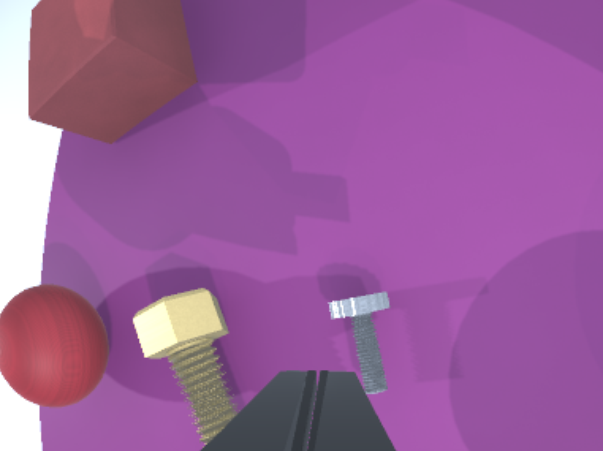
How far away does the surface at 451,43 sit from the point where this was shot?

about 14.9 centimeters

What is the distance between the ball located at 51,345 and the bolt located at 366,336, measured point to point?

about 12.7 centimeters

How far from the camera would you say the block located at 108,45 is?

about 15.4 centimeters

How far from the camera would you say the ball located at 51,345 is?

about 16.6 centimeters

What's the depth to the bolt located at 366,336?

about 14.1 centimeters

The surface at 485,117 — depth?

about 14.2 centimeters

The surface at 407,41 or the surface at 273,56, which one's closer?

the surface at 407,41

